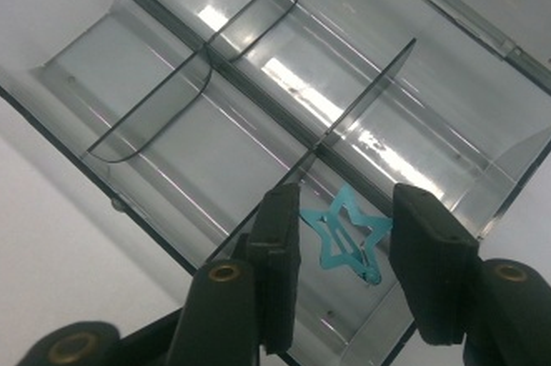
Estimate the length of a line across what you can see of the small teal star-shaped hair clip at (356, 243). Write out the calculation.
Actual size ~ 2.2 cm
Edges: (333, 203), (379, 283)
Apparent size = sqrt((379 - 333)**2 + (283 - 203)**2) = 92 px
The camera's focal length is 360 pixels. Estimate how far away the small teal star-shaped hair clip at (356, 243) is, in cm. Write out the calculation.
Depth = focal length * actual size / apparent size = 360 * 2.2 / 92 = 8.6 cm
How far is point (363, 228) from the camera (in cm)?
8.9
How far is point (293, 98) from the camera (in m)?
0.162
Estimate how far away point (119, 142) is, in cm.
15.2
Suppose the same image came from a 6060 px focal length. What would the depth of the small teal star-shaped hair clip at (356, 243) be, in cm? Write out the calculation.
Depth = focal length * actual size / apparent size = 6060 * 2.2 / 92 = 144.9 cm
